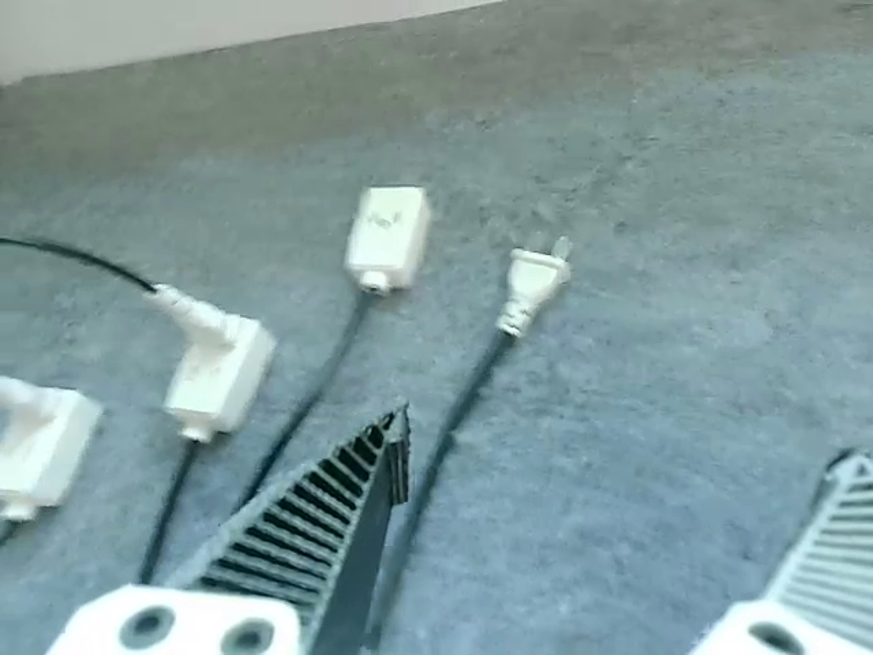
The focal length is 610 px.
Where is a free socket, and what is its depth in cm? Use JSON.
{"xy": [385, 236], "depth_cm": 27.8}
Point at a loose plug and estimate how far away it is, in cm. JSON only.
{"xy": [535, 277], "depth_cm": 25.8}
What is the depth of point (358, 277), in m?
0.277
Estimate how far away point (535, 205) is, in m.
0.293
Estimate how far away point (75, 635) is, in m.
0.069
